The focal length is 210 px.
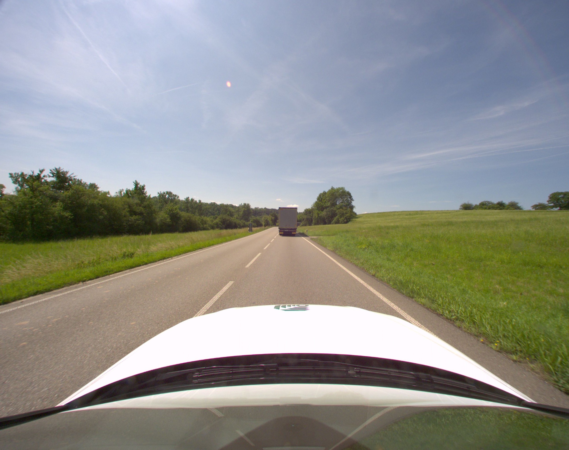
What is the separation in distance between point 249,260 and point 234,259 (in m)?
0.84

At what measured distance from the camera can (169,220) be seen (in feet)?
181

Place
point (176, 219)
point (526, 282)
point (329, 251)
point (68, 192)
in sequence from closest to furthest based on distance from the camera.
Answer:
point (526, 282), point (329, 251), point (68, 192), point (176, 219)

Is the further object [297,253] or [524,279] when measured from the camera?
[297,253]

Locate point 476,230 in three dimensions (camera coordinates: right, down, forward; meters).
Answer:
(15.88, 0.58, 18.02)

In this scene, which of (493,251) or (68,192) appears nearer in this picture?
(493,251)

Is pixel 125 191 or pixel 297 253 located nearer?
pixel 297 253

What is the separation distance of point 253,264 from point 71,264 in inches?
255

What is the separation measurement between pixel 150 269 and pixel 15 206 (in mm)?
27581

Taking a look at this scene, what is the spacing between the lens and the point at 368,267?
25.0ft

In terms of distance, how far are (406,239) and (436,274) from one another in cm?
777

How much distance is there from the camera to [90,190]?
1360 inches

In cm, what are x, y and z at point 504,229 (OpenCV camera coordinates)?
(1716, 47, 1692)

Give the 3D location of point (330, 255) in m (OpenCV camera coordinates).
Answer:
(2.10, 1.60, 10.75)

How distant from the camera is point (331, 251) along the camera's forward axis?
485 inches

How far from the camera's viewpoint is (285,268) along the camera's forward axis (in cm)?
760

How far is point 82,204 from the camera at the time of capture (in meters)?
29.4

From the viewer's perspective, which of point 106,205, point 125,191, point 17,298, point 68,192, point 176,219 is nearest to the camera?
point 17,298

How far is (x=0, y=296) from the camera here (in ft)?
14.1

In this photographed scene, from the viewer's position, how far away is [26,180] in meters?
22.5

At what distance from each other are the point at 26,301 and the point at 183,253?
277 inches

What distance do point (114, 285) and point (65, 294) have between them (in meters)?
0.93

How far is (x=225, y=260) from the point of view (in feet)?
30.6
